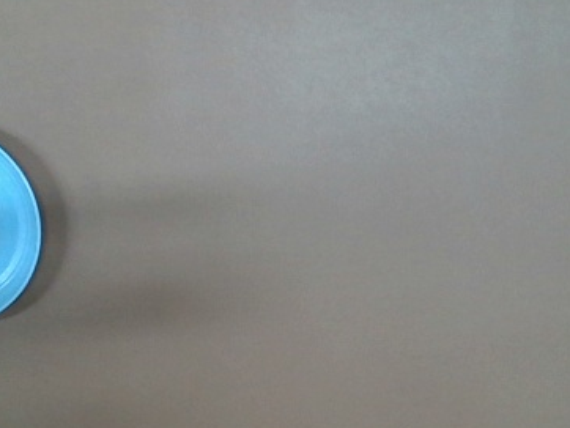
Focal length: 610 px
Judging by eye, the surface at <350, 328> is 60.1 centimeters from the camera.
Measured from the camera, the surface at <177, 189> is 57.5 centimeters away.
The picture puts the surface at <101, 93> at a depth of 56.0 centimeters.
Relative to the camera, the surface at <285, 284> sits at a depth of 59.2 centimeters.
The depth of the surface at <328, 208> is 58.4 centimeters.
